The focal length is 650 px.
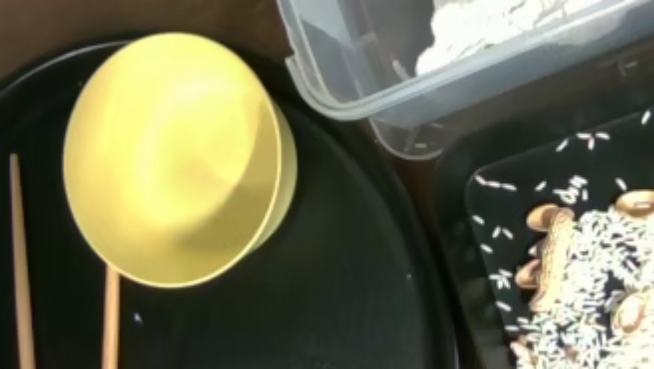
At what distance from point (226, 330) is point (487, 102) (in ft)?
0.597

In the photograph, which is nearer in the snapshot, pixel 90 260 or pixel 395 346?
pixel 395 346

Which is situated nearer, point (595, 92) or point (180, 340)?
point (595, 92)

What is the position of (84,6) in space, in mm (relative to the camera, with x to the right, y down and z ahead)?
(-142, -104, 405)

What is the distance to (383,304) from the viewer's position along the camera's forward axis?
12.60 inches

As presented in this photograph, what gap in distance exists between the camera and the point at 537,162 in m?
0.300

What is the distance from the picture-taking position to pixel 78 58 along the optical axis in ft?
1.252

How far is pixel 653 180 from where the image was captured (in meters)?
0.282

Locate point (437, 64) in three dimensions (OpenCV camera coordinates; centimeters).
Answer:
(5.2, -5.6, 30.6)

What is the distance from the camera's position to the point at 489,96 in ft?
0.917

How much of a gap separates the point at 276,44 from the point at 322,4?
0.070 m

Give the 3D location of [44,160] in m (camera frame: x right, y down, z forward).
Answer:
(-0.168, -0.013, 0.403)

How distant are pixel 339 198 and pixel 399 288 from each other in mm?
55

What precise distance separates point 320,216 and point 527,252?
0.106 meters

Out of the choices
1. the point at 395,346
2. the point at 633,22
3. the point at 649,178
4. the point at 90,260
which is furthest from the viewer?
the point at 90,260

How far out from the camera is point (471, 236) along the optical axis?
1.010ft

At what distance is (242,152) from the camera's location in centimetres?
35.0

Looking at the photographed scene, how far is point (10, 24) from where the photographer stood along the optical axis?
0.424m

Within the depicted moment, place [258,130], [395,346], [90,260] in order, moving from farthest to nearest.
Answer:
1. [90,260]
2. [258,130]
3. [395,346]

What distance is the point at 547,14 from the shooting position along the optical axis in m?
0.285

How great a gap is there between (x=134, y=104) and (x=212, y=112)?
0.130ft

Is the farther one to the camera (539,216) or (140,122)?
(140,122)

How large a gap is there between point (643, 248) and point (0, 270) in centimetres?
36.6
